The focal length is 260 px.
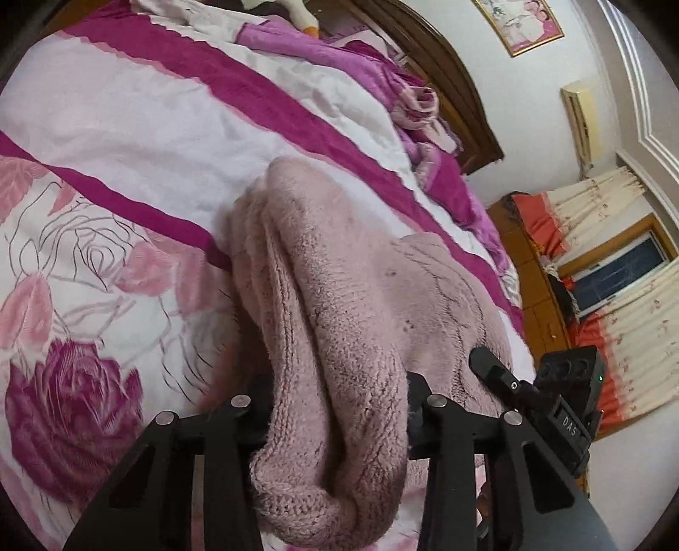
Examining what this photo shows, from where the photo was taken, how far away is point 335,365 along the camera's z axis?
80mm

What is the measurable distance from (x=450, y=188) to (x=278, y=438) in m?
0.752

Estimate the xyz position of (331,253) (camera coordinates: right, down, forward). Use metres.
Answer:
(-0.003, -0.012, 0.102)

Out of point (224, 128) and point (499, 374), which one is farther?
point (224, 128)

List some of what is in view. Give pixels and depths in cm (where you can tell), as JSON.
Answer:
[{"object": "pink knitted sweater", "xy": [339, 296], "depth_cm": 9.2}, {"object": "curtained window", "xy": [615, 271]}, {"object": "crumpled purple blanket", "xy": [382, 71], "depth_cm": 46.8}, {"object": "bed quilt", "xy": [127, 148]}, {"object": "wooden headboard", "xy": [446, 76], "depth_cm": 127.3}]

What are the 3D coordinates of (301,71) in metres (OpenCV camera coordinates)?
(-0.074, -0.408, 0.373)

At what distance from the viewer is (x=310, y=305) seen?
0.296 ft

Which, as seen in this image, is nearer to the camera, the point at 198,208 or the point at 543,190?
the point at 198,208

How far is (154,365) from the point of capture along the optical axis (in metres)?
0.099

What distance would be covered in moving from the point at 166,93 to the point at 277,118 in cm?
15.8

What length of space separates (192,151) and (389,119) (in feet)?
1.645

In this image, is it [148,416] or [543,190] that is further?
[543,190]

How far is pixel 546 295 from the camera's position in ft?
4.988

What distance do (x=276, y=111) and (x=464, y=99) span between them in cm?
186.1

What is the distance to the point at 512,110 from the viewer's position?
4.600 ft

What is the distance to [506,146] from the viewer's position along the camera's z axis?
168.2 cm

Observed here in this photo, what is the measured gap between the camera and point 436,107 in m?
0.545

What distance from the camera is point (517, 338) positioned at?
0.685m
